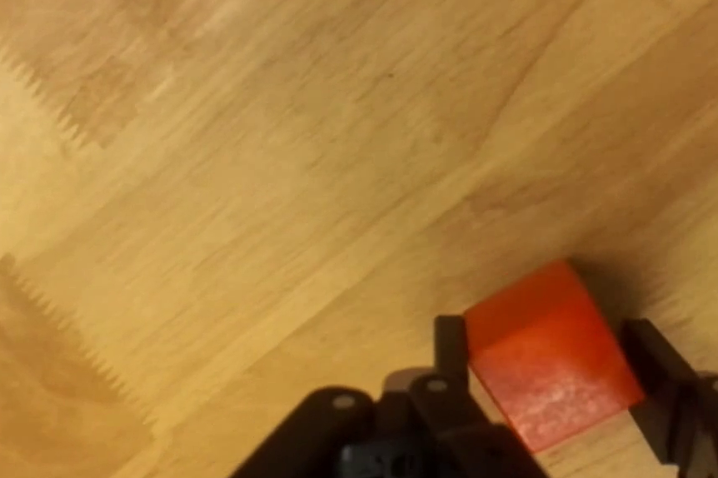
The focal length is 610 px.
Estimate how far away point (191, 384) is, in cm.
20.1
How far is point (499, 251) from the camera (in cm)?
17.3
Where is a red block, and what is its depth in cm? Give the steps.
Position in the image: (550, 363)
Edge pixels: (507, 288), (586, 428)
Span in the image = √((586 − 507)² + (428 − 288)²) = 161 px
Real span ≈ 4.1 cm
Depth = focal length × real span / span in the image = 610 × 4.1 / 161 = 15.5 cm
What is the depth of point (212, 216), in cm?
18.4
